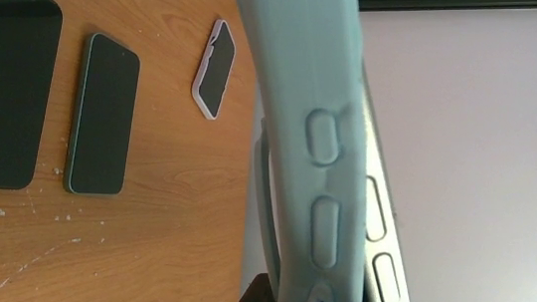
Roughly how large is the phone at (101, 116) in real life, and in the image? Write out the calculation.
Real size ≈ 14.6 cm
Edge pixels: (91, 193), (113, 40)
Apparent size = √((113 − 91)² + (193 − 40)²) = 155 px
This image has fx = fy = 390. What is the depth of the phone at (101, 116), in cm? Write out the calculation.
Depth = focal length × real size / apparent size = 390 × 14.6 / 155 = 36.7 cm
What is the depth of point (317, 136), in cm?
4.9
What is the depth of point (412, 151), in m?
0.79
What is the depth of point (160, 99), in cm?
46.9
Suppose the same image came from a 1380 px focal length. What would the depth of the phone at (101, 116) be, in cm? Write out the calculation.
Depth = focal length × real size / apparent size = 1380 × 14.6 / 155 = 130.0 cm
